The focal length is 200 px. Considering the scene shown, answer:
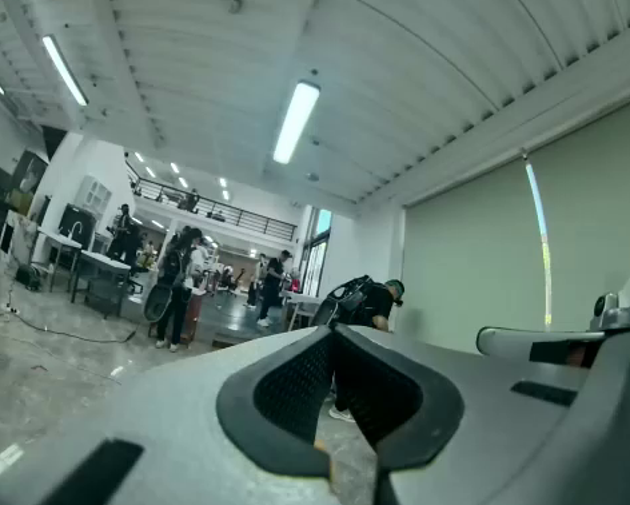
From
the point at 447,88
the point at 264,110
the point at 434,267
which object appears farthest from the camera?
the point at 434,267

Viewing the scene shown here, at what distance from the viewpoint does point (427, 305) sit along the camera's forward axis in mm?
2119

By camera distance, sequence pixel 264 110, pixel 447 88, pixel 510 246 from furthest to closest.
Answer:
pixel 264 110 > pixel 510 246 > pixel 447 88

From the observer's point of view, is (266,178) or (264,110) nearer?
(264,110)

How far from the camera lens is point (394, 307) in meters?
2.54

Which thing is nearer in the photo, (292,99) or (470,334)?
(292,99)

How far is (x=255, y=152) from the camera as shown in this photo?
2693 millimetres

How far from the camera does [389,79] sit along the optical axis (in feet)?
4.10

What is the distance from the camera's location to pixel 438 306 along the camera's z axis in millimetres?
1983

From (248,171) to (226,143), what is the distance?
636mm

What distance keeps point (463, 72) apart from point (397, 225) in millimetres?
2012

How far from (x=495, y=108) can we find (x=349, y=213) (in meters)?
2.81

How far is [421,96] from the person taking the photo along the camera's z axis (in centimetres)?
132.4

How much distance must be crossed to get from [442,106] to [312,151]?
1631mm

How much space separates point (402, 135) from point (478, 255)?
58.77 inches

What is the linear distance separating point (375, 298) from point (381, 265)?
1.04 meters

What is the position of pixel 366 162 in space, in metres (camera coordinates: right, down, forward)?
(0.680, -1.190, 2.454)

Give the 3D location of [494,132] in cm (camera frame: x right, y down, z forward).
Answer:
(165.1, -105.5, 125.6)

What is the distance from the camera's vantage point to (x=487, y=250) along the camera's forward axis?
62.02 inches

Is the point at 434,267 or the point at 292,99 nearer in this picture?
the point at 292,99

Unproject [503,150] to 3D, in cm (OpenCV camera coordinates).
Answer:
(175.8, -90.2, 128.2)

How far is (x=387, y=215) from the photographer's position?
2.84m

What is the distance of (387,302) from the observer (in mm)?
1812
